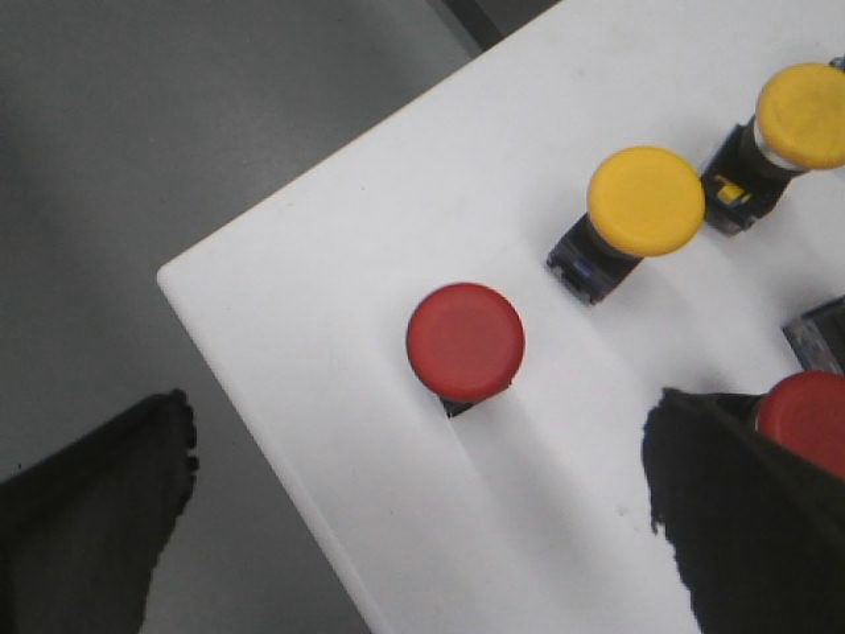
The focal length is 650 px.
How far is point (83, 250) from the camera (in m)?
1.078
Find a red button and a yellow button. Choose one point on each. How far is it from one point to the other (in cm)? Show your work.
Red button: at (465, 329), depth ≈ 20.6 cm
Yellow button: at (647, 194), depth ≈ 21.5 cm
Gap in the image plane ≈ 7.5 cm
Depth gap = 21.5 − 20.6 = 0.9 cm
Total distance = √(gap in the image plane² + depth gap²) = √(7.5² + 0.9²) = 7.6 cm
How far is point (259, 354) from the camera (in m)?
0.282
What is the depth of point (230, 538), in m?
0.969
